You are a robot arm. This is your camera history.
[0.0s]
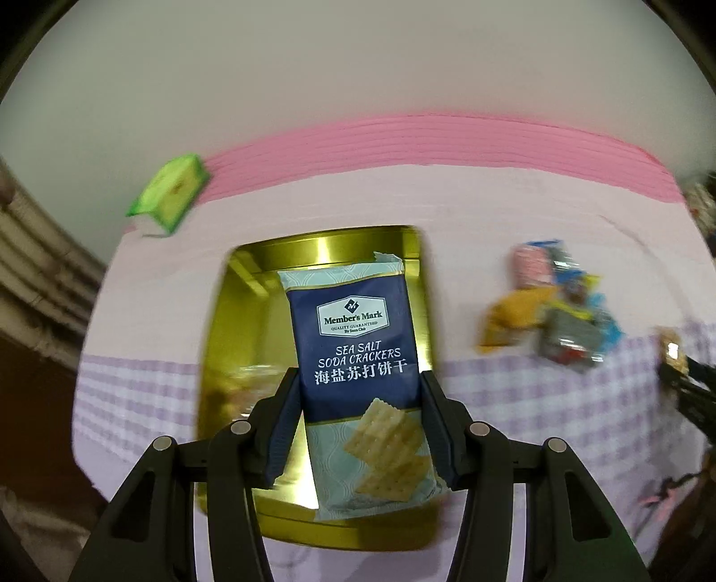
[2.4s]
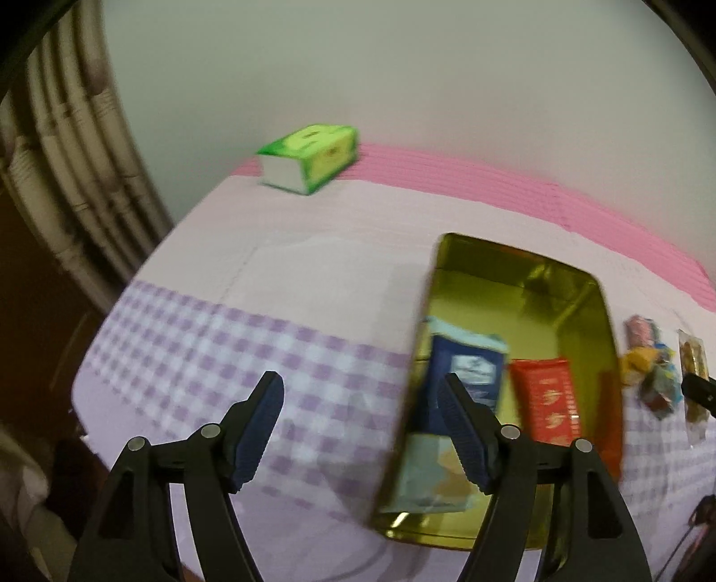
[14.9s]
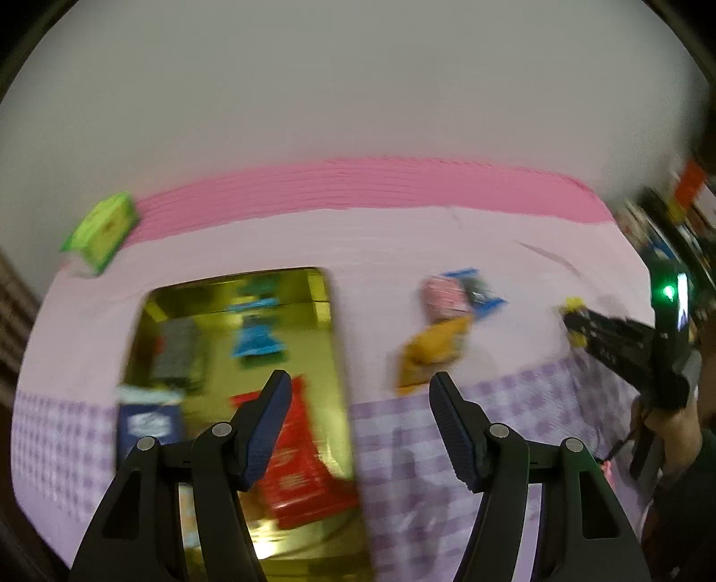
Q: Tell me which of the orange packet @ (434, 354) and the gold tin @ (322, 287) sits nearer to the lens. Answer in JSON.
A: {"result": "orange packet"}
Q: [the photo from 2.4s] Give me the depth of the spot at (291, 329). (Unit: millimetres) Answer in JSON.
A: {"result_mm": 234}
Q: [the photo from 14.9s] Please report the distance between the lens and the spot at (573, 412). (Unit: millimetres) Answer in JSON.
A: {"result_mm": 189}
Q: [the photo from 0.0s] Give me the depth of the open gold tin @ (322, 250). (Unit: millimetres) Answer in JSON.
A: {"result_mm": 254}
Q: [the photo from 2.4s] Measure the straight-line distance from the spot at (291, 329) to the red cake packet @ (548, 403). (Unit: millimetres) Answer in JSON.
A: {"result_mm": 226}
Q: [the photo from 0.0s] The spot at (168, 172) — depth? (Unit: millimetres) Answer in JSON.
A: {"result_mm": 348}
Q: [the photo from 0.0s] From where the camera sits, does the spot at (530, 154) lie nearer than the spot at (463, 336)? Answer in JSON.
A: {"result": false}
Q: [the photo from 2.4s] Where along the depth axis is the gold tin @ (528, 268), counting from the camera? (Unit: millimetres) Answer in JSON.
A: {"result_mm": 229}
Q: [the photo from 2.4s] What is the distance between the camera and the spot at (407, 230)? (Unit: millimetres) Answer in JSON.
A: {"result_mm": 309}
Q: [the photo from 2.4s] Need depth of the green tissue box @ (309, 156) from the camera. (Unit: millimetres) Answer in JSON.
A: {"result_mm": 323}
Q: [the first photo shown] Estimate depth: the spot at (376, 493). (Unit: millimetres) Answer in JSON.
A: {"result_mm": 95}
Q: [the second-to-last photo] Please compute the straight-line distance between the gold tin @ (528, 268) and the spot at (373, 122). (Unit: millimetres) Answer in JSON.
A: {"result_mm": 381}
